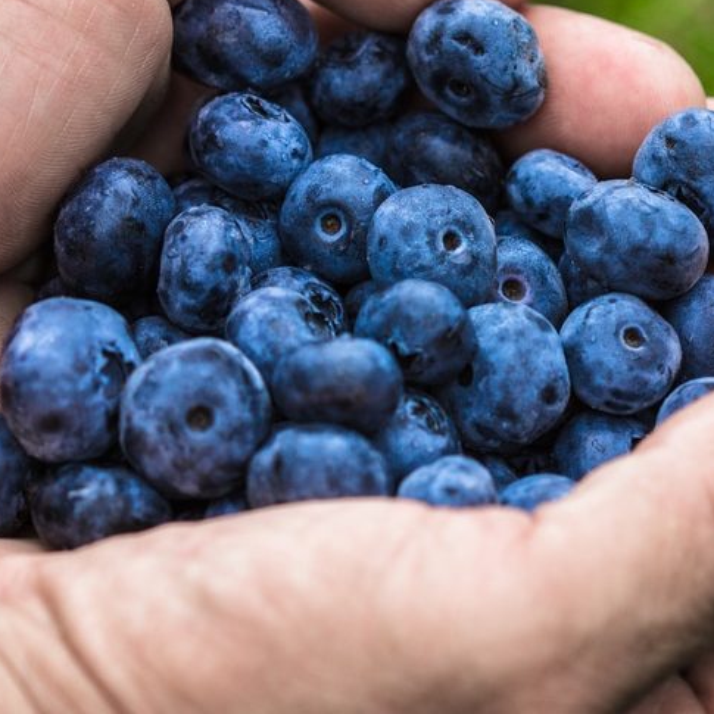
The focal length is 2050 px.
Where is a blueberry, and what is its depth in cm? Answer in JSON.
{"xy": [195, 418], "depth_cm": 21.5}
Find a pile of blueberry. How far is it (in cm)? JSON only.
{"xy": [358, 289], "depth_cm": 24.8}
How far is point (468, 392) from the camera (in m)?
0.233
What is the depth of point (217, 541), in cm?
19.7
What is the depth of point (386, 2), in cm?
27.4
